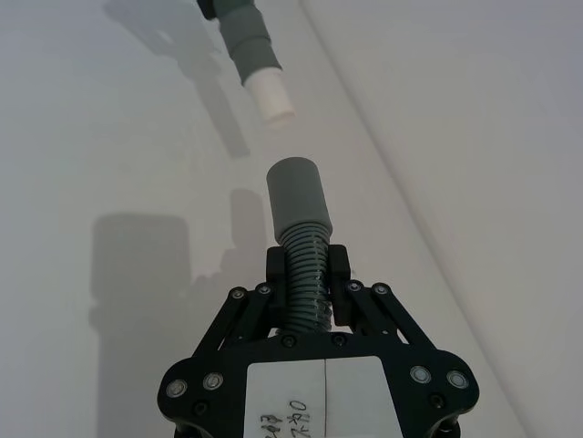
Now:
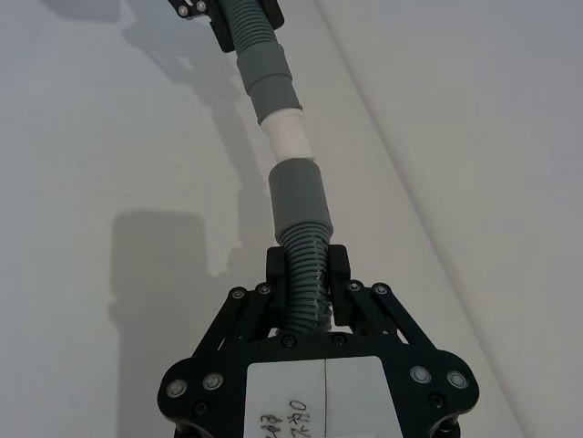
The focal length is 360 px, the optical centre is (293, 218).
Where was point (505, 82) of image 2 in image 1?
[458, 45]
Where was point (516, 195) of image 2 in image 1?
[472, 151]
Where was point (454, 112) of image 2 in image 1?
[414, 77]
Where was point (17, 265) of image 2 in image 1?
[7, 222]
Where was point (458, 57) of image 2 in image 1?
[415, 24]
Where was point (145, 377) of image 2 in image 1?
[138, 319]
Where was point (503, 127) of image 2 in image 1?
[459, 88]
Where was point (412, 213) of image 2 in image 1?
[380, 175]
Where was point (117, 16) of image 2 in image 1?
out of view
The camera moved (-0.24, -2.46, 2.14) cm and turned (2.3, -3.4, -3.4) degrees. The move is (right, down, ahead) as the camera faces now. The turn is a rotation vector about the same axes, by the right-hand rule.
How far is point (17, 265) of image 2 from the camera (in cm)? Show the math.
Same point in image 1: (7, 222)
Lens distortion: small
Corrected for the turn = (7, 222) rotated by (-2.3, 3.4, 3.4) degrees = (40, 220)
Parallax in y = 220 - 265 = -45 px
Pixels from centre = 220 - 218 = 2 px
Depth = (focal length * move down - pixels from centre * move ahead) / parallax = (360 * (-2.46) - 2 * 2.14) / (-45) = (-885.6 - 4.28) / (-45) = -889.88 / (-45) = 19.8 cm
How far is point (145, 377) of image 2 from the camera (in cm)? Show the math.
Same point in image 1: (138, 319)
Lens distortion: small
Corrected for the turn = (138, 319) rotated by (-2.3, 3.4, 3.4) degrees = (155, 323)
Parallax in y = 323 - 377 = -54 px
Pixels from centre = 323 - 218 = 105 px
Depth = (focal length * move down - pixels from centre * move ahead) / parallax = (360 * (-2.46) - 105 * 2.14) / (-54) = (-885.6 - 224.7) / (-54) = -1110.3 / (-54) = 20.6 cm
